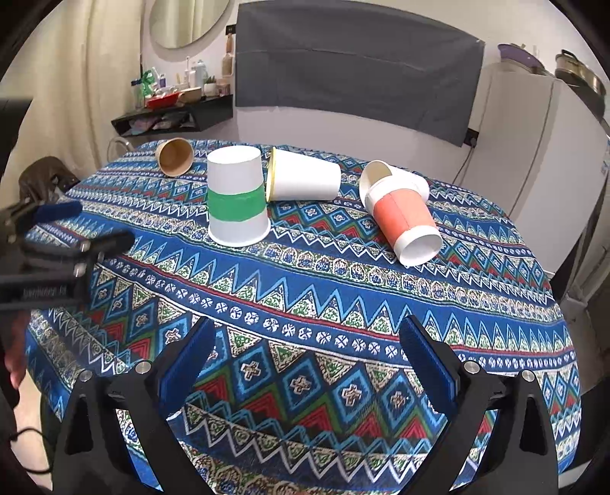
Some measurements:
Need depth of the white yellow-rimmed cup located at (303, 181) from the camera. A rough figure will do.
~0.28 m
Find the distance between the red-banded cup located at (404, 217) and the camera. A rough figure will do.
~0.23 m
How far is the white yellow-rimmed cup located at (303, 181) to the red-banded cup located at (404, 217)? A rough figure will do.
~0.13 m
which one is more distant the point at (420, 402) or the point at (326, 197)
The point at (326, 197)
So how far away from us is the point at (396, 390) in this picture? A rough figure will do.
~0.15 m
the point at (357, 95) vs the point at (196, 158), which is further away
The point at (357, 95)
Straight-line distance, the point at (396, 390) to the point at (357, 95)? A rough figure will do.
~1.10 m
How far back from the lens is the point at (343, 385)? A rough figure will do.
~0.15 m
